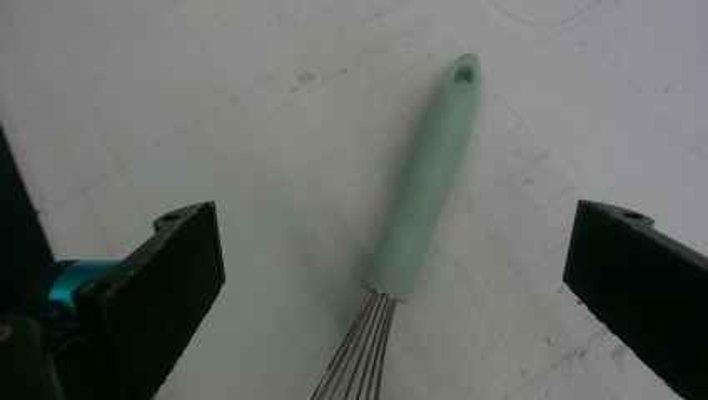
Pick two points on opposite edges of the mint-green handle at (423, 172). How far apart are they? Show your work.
Actual span ≈ 2.2 cm
Edges: (404, 165), (451, 182)
Apparent span = √((451 − 404)² + (182 − 165)²) = 50 px
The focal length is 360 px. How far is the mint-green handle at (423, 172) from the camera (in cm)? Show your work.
Depth = focal length × actual span / apparent span = 360 × 2.2 / 50 = 15.8 cm
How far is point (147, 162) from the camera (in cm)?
19.5
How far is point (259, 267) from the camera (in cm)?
17.8
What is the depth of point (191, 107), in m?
0.201
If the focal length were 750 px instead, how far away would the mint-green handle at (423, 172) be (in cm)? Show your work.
Depth = focal length × actual span / apparent span = 750 × 2.2 / 50 = 33.0 cm
